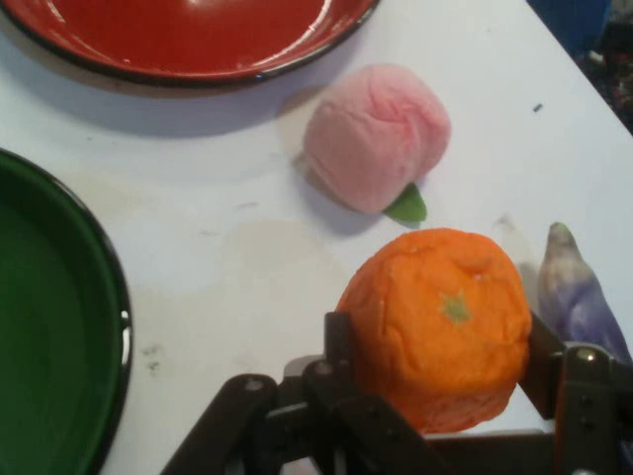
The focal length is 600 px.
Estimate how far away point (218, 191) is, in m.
0.32
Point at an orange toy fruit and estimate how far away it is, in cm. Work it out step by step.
Position in the image: (438, 307)
Opposite edges: (412, 233), (466, 427)
Span in pixels = sqrt((466 - 412)^2 + (427 - 233)^2) = 201 px
Actual span: about 5.5 cm
Depth = focal length * actual span / span in pixels = 600 * 5.5 / 201 = 16.4 cm
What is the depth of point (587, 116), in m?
0.38
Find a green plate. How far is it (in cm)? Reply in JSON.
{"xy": [64, 302], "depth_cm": 26.1}
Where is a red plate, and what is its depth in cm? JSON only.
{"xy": [156, 42], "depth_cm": 34.9}
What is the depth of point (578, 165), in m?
0.36
